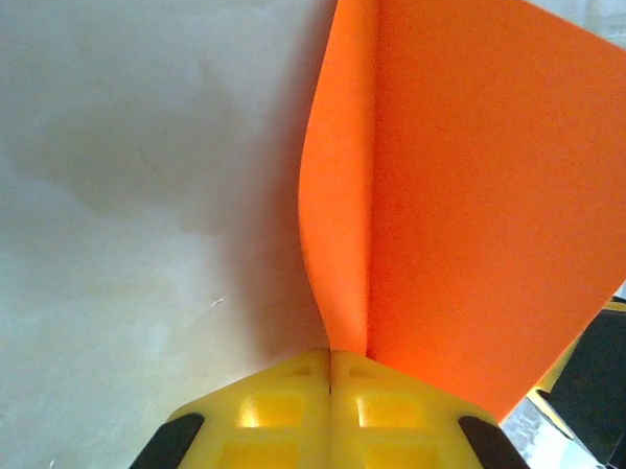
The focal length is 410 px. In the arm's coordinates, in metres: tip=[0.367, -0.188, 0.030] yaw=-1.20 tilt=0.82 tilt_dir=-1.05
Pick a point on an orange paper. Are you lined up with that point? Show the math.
Orange paper: pixel (484, 181)
Where the gripper would land if lowered vertically: (287, 344)
Gap right in the image: about 0.035 m
Gap up in the image: about 0.041 m
Image right, in the arm's axes = (cos(yaw), sin(yaw)) = (cos(-1.20), sin(-1.20)) = (0.362, -0.932)
Image up, in the arm's axes = (-sin(yaw), cos(yaw)) = (0.932, 0.362)
Move = gap right * image right + gap up * image up = 0.035 * (0.362, -0.932) + 0.041 * (0.932, 0.362) = (0.051, -0.018) m
Goal = tip + move = (0.367, -0.188) + (0.051, -0.018) = (0.418, -0.206) m
Length of the move = sqrt(0.051^2 + (-0.018)^2) = 0.054 m
Lined up (within 0.02 m)? 0.054 >= 0.02, so no
